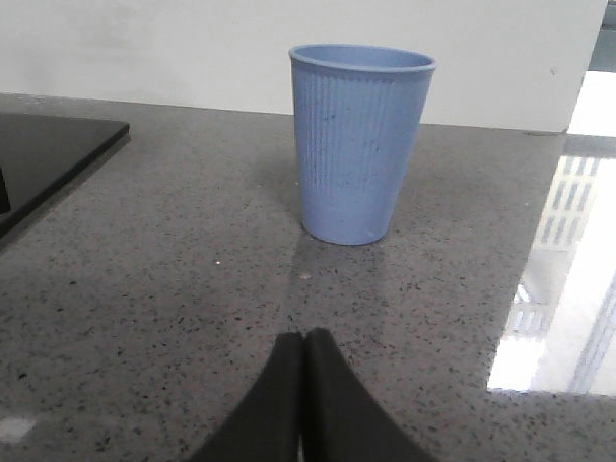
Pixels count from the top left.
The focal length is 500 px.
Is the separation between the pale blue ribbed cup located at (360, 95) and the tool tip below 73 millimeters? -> no
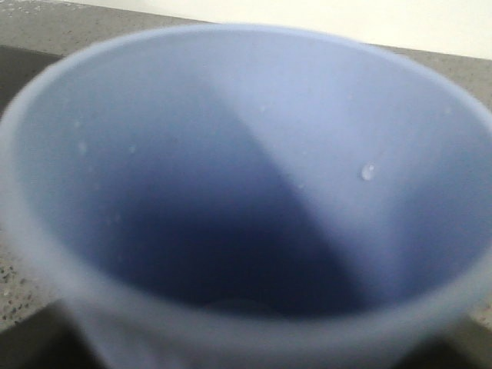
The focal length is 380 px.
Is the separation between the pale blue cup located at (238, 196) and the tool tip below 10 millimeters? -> no
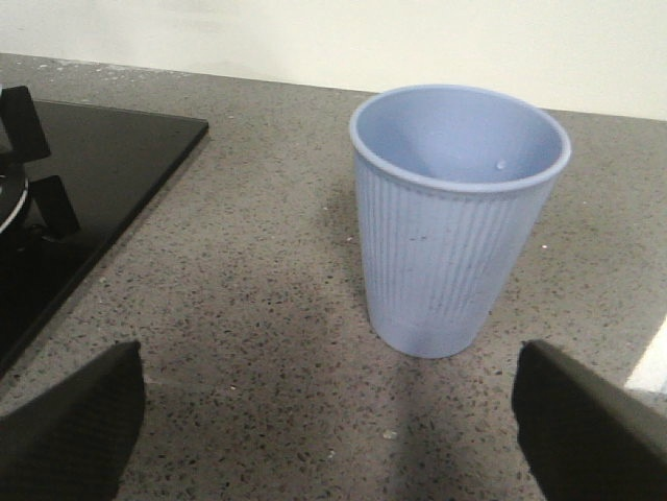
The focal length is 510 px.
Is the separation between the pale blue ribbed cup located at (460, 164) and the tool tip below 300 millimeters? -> yes
